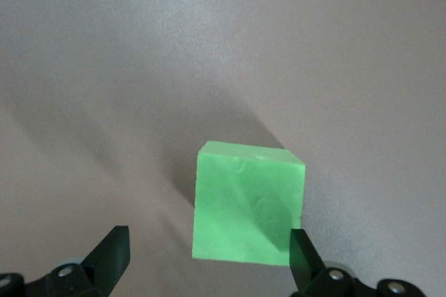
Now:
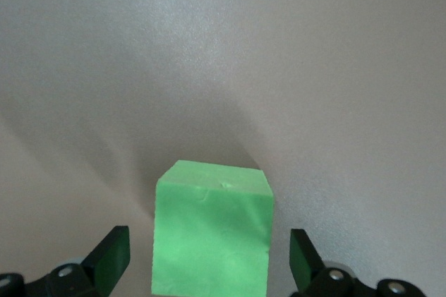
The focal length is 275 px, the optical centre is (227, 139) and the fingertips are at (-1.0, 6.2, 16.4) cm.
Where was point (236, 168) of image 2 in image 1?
[263, 148]
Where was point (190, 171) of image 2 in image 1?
[223, 148]
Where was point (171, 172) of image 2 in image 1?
[207, 147]
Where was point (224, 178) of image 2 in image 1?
[255, 153]
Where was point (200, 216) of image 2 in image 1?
[237, 184]
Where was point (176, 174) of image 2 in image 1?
[212, 149]
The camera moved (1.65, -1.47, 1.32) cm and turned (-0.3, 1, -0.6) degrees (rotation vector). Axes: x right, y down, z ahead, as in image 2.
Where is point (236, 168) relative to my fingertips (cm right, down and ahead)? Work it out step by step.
In image 1: (263, 148)
Lens distortion: small
Corrected for the turn = (263, 148) rotated by (0.3, -1, 0.6) degrees = (258, 147)
Parallax in x = 258 - 236 = 22 px
Pixels from centre = 258 - 227 = 31 px
Depth = (focal length * move right - pixels from centre * move ahead) / parallax = (275 * 1.65 - 31 * 1.32) / 22 = (453.75 - 40.92) / 22 = 412.83 / 22 = 18.8 cm
Right of the camera = (x - centre x) * depth / focal length = (236 - 227) * 18.8 / 275 = 0.6 cm
Down from the camera = (y - centre y) * depth / focal length = (168 - 139) * 18.8 / 275 = 2.0 cm
From the fingertips = (right, down, depth) - fingertips = (0.6, 2.0, 18.8) - (-1.0, 6.2, 16.4) = (1.6, -4.2, 2.4) cm
Between the fingers? no
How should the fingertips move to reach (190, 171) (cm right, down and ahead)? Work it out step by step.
In image 1: (223, 148)
Lens distortion: small
Corrected for the turn = (223, 148) rotated by (0.3, -1, 0.6) degrees = (218, 146)
Parallax in x = 218 - 190 = 28 px
Pixels from centre = 218 - 227 = -9 px
Depth = (focal length * move right - pixels from centre * move ahead) / parallax = (275 * 1.65 - (-9) * 1.32) / 28 = (453.75 - (-11.88)) / 28 = 465.63 / 28 = 16.6 cm
Right of the camera = (x - centre x) * depth / focal length = (190 - 227) * 16.6 / 275 = -2.2 cm
Down from the camera = (y - centre y) * depth / focal length = (171 - 139) * 16.6 / 275 = 1.9 cm
From the fingertips = (right, down, depth) - fingertips = (-2.2, 1.9, 16.6) - (-1.0, 6.2, 16.4) = (-1.2, -4.3, 0.2) cm
Between the fingers? no
